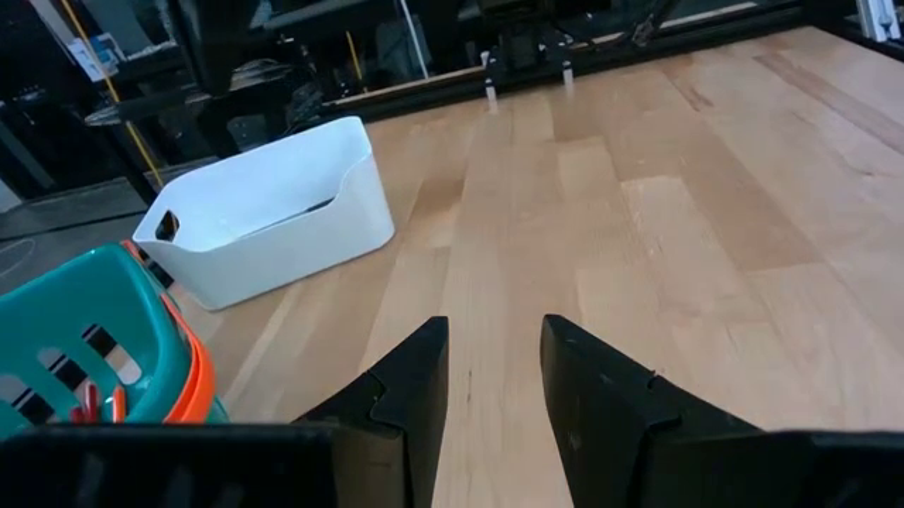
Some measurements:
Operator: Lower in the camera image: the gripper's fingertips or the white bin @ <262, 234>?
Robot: The gripper's fingertips.
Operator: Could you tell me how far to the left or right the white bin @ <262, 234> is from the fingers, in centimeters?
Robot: Left 16.1 centimeters.
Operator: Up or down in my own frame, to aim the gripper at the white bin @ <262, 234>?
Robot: Down.
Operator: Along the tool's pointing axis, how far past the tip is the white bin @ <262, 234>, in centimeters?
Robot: 24.1 centimeters.
